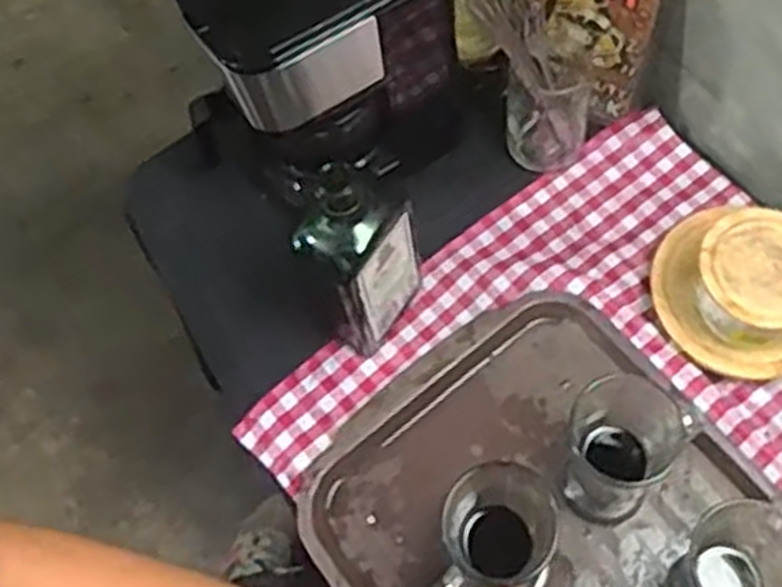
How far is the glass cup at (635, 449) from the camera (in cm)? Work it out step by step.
Opposite edges: (618, 374), (618, 524)
True span: about 11.5 cm
Apparent span = 524 - 374 = 150 px
Focal length: about 920 px
Distance = focal length * true span / apparent span = 920 * 11.5 / 150 = 70.5 cm
